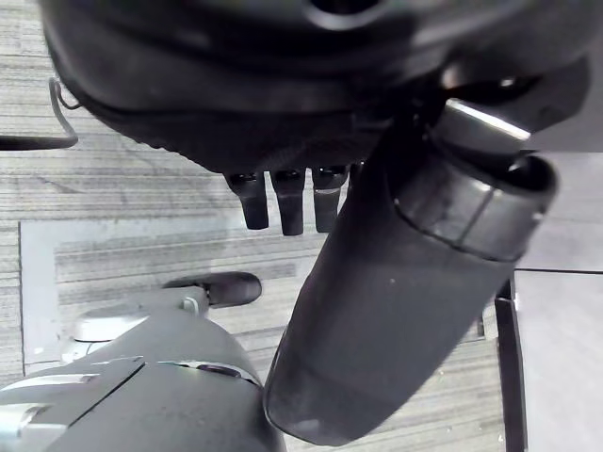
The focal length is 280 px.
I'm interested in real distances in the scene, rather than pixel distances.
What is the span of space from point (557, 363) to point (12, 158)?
1151mm

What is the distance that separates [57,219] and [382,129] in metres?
0.668

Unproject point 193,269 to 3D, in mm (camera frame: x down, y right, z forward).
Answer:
(64, -247, 576)

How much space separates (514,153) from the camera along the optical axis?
0.185 feet

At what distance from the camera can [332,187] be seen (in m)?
0.150

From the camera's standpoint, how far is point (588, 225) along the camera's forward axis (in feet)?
1.819

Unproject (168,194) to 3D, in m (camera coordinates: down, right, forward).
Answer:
(-0.086, -0.292, 0.563)

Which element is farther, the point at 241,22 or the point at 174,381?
the point at 174,381

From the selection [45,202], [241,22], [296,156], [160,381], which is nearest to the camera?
[241,22]

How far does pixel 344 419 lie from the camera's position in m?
0.093

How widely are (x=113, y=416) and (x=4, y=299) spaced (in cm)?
61.4

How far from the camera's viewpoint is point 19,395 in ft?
0.423

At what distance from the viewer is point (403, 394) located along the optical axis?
0.278 feet

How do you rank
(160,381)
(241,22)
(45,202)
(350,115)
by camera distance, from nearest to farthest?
(241,22) → (350,115) → (160,381) → (45,202)

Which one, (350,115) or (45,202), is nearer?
(350,115)

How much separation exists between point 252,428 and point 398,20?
0.155 meters

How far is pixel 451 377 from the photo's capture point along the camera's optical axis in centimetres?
75.1

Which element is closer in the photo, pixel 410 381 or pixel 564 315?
pixel 410 381

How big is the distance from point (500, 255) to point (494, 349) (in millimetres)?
930

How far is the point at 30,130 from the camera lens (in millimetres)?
506

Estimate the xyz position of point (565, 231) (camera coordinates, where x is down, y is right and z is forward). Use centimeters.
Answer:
(-1.4, 52.0, 59.7)

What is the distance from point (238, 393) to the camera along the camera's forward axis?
0.495 feet

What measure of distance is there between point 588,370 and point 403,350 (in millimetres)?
745
